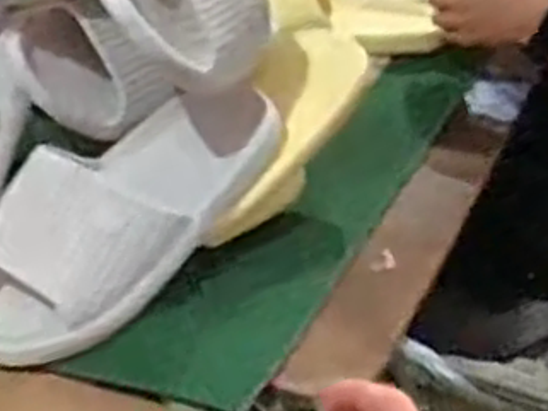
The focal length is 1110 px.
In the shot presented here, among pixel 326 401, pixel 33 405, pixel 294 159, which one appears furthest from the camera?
pixel 294 159

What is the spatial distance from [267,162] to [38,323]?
22.1 cm

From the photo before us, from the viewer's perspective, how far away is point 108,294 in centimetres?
72.5

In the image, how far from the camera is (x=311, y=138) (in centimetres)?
88.3

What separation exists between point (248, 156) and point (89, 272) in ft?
0.555

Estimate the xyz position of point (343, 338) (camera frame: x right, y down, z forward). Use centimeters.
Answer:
(4.8, 9.2, 76.3)

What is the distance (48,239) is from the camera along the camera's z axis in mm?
742

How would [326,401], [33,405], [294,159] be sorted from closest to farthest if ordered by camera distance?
[326,401], [33,405], [294,159]

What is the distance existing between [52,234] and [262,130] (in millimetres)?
188

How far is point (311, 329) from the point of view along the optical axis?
2.511ft

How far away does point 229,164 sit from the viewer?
822 mm

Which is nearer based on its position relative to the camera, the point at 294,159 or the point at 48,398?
the point at 48,398

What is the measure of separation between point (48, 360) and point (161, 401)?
7.7cm

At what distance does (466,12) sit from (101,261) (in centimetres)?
55.9

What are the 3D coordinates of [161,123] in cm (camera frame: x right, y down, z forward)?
(-8.4, -6.1, 83.5)

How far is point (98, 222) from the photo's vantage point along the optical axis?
2.394 ft

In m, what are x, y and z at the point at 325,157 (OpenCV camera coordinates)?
(0.044, -0.041, 0.943)

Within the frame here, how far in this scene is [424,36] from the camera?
1.172 meters

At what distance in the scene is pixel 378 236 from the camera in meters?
0.884

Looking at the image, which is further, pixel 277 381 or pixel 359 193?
pixel 359 193

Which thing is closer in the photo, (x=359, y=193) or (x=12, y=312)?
(x=12, y=312)

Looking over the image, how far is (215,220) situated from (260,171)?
6.0 cm

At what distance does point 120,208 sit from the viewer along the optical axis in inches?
28.83
